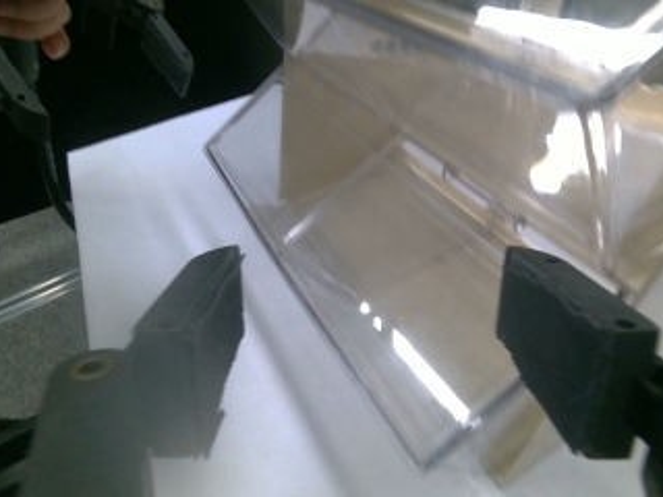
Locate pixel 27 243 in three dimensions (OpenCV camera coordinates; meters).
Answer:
(-1.033, -0.018, 1.521)

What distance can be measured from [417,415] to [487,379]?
0.365 feet

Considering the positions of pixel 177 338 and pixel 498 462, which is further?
pixel 498 462

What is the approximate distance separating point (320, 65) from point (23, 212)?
4.726 ft

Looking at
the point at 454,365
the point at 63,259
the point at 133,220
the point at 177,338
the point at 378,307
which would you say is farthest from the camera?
the point at 63,259

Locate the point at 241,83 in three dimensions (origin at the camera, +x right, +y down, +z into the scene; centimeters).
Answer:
(-24.5, -44.8, 122.1)

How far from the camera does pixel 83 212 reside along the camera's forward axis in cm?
41.9

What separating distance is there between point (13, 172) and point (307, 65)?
4.361ft

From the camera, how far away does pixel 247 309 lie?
12.49 inches

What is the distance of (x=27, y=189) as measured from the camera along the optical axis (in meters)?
1.328

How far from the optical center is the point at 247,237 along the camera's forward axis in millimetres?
371

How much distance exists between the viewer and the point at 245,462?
0.243m

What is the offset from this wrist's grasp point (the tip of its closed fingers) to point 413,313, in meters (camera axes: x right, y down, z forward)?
(0.045, 0.037, 0.185)

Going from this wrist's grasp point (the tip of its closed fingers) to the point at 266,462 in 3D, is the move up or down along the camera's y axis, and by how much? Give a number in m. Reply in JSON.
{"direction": "down", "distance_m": 0.109}

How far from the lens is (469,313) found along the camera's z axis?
29.1 cm

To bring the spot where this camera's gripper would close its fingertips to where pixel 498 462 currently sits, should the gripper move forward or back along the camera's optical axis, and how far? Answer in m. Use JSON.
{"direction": "forward", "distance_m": 0.113}

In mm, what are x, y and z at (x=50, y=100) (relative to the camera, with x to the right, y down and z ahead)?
(-703, -371, 1118)

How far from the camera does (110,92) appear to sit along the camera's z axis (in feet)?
3.751

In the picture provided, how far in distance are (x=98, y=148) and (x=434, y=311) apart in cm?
41.8

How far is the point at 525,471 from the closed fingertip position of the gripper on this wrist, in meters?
0.174

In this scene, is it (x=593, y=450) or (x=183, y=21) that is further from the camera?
(x=183, y=21)

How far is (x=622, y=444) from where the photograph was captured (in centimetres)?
7.2

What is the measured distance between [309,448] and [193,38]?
44.02 inches

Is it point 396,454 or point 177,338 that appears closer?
point 177,338

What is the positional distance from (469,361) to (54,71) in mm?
1195

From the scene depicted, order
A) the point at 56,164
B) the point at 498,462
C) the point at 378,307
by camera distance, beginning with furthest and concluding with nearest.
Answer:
the point at 56,164
the point at 378,307
the point at 498,462

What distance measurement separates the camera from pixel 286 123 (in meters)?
0.299
